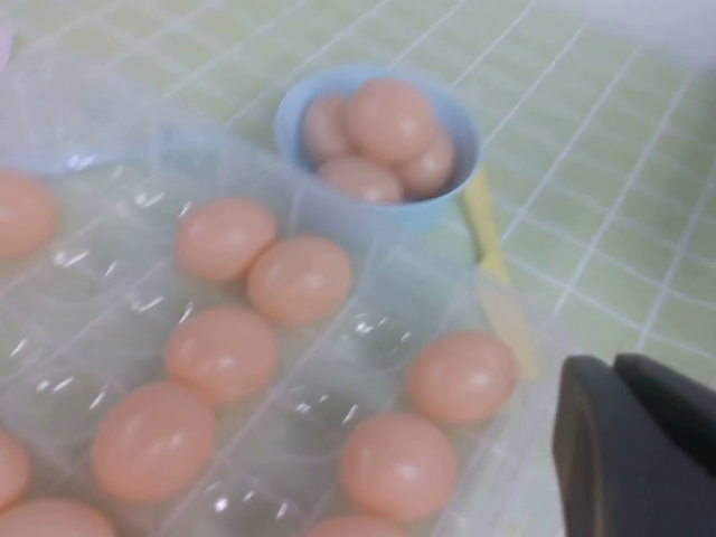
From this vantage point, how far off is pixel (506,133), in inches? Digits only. 19.3
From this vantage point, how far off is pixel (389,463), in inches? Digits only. 10.8
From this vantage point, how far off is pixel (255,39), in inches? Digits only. 20.6
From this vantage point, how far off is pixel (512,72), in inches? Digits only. 21.2
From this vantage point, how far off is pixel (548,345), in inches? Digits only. 11.8
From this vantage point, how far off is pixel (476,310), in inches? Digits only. 13.1
